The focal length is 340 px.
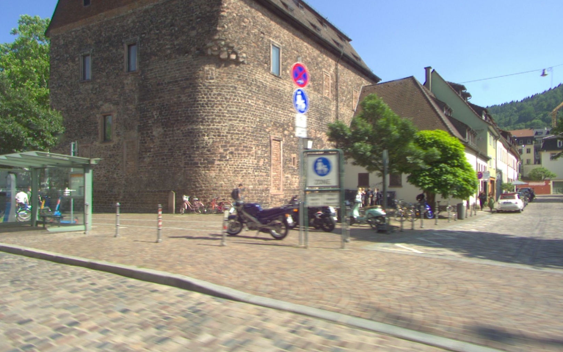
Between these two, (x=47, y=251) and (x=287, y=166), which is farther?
(x=287, y=166)

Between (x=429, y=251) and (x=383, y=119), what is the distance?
899 centimetres

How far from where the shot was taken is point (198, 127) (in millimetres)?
21405

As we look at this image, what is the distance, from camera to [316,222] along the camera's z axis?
1148cm

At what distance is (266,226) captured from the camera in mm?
9010

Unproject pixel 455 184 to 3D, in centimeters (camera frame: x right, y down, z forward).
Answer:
(1050, 49, 2092)

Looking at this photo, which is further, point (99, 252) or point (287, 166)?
point (287, 166)

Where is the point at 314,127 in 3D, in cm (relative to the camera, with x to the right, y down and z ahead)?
(284, -397, 2931)

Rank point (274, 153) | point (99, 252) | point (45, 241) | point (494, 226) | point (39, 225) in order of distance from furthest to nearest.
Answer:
point (274, 153), point (494, 226), point (39, 225), point (45, 241), point (99, 252)

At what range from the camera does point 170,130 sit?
876 inches

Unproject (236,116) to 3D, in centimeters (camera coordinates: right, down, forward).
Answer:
(-291, -371, 2195)

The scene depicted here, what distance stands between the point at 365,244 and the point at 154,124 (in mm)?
18563

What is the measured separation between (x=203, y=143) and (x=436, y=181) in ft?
47.7

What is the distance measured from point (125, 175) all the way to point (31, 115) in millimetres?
8224

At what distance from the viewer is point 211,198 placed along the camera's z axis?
2113cm

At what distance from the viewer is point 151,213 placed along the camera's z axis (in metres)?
22.4

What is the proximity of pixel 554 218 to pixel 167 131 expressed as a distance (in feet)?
87.0

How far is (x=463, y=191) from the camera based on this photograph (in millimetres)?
20970

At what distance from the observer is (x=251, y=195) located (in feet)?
73.4

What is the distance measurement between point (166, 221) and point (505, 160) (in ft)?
186

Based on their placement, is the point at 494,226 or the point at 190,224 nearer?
the point at 190,224

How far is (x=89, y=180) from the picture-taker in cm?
1115

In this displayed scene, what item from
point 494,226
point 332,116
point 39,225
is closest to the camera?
point 39,225
